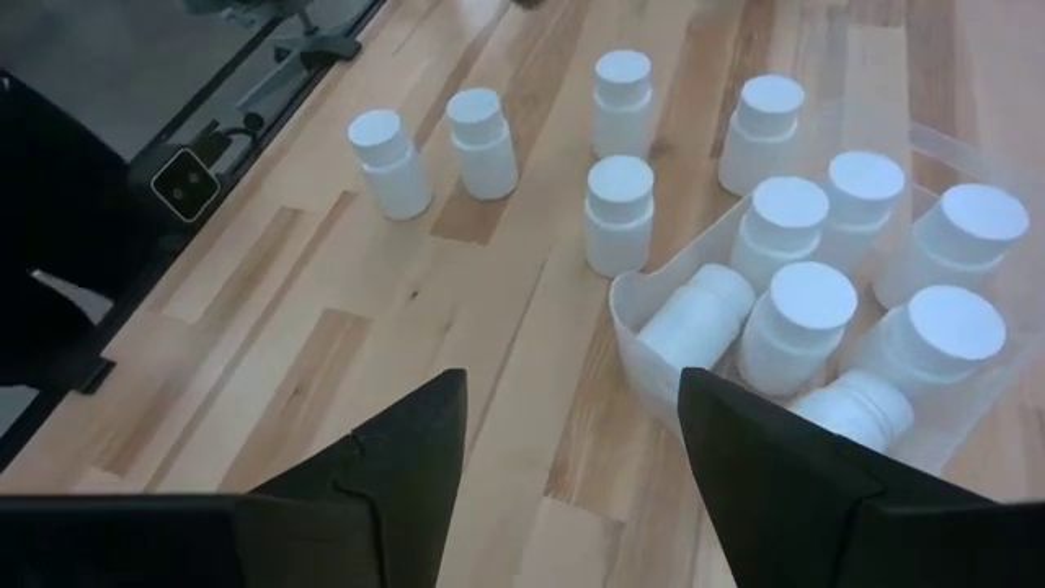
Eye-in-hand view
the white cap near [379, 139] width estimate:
1.4 in
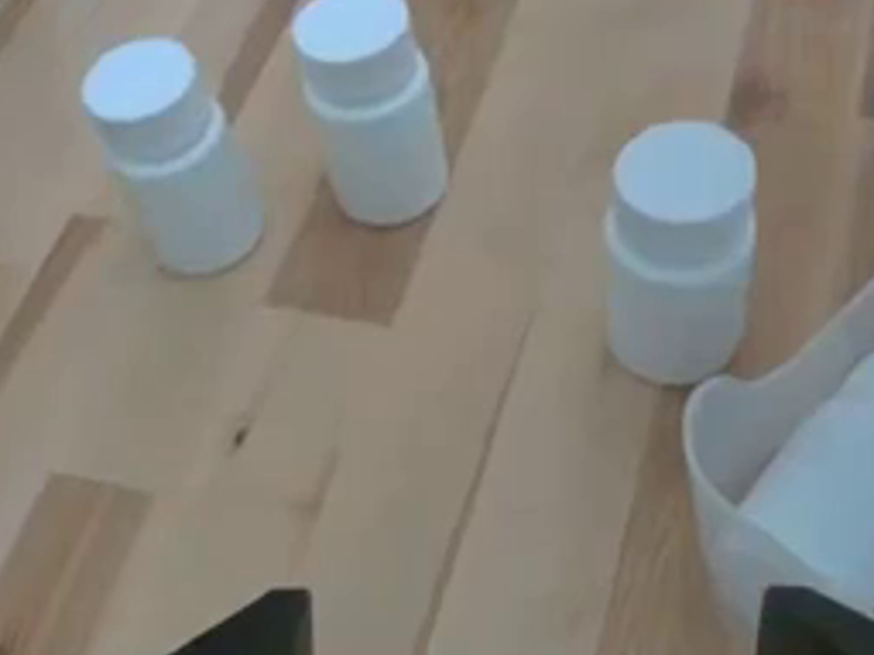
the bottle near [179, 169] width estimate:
1.5 in
